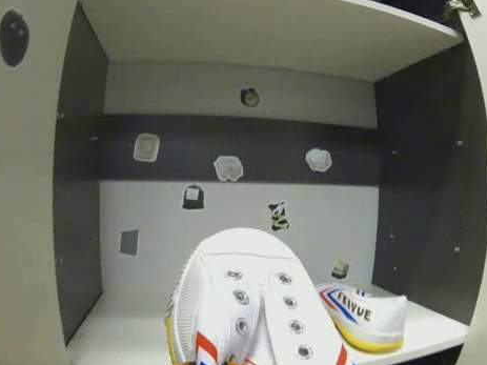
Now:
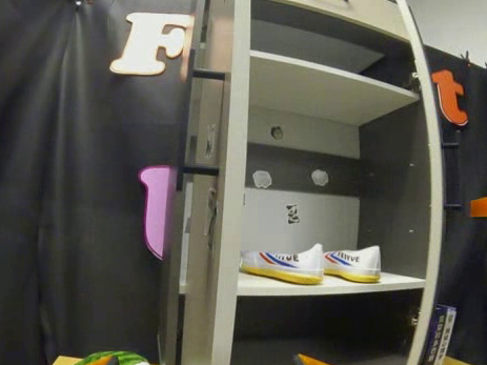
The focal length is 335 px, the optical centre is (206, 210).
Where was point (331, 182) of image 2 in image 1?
[336, 166]
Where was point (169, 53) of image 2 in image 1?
hidden
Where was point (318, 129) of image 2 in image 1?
[311, 90]
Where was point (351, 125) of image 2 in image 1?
[362, 81]
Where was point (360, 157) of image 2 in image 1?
[377, 126]
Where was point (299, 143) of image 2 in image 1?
[283, 111]
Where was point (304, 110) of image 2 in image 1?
[288, 62]
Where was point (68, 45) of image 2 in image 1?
out of view
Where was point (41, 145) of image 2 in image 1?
out of view
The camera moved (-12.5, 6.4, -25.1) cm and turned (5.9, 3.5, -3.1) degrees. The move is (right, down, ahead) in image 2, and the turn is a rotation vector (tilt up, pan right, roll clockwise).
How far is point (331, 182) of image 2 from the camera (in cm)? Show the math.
Match in image 1: (336, 166)
Lens distortion: too large to triangulate
Estimated depth: about 80.4 cm
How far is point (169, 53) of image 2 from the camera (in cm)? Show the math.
Match in image 1: hidden, so can't triangulate
Estimated depth: about 92.3 cm
